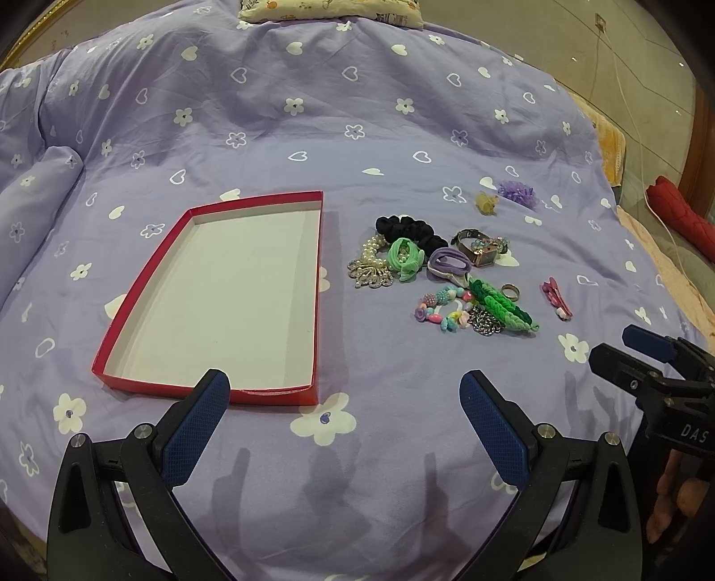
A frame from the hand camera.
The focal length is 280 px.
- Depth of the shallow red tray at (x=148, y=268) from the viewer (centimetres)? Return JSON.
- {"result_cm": 27.0}
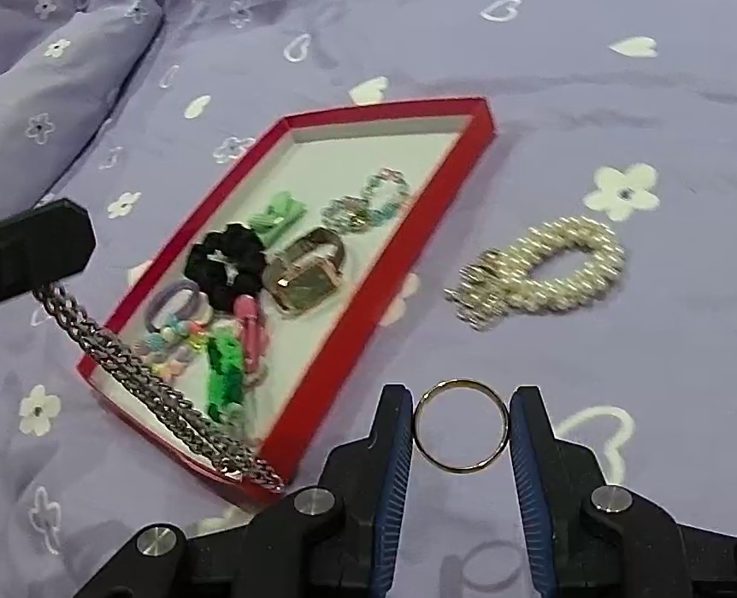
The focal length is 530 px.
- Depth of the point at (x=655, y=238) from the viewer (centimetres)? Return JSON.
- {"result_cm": 23.5}
